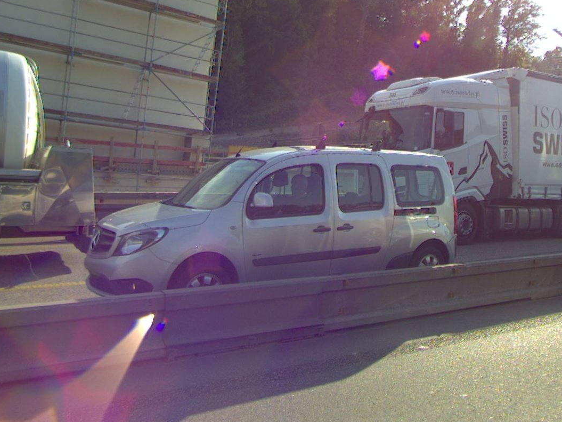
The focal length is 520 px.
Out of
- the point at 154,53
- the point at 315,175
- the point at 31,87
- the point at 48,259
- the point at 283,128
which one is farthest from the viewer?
the point at 283,128

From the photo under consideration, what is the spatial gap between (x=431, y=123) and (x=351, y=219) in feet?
20.8

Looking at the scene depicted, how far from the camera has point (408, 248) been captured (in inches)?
257

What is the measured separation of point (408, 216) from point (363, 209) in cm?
76

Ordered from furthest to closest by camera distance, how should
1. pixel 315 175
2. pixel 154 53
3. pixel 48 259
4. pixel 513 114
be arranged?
pixel 154 53, pixel 513 114, pixel 48 259, pixel 315 175

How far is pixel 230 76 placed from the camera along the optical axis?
3070 inches

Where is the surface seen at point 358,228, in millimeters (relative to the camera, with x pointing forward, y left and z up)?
(6070, -897, -191)

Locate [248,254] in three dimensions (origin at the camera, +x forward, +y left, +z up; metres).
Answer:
(5.51, 0.33, -0.44)

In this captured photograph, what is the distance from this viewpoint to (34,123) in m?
8.79

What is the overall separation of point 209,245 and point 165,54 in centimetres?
1570

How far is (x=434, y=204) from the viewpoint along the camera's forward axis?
6.67 metres

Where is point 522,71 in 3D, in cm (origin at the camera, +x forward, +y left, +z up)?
(1248, -588, 324)

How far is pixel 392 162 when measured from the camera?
647 cm

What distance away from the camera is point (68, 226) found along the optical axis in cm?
778

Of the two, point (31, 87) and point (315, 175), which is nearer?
point (315, 175)

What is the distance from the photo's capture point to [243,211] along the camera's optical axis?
211 inches

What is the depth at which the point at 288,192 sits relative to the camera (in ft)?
17.5

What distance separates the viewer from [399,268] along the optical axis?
5.57 m

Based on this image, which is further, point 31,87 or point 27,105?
point 31,87

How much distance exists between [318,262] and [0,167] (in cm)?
475

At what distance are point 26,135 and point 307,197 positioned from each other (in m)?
4.31

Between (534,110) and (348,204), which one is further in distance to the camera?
(534,110)

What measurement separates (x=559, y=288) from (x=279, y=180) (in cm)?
416
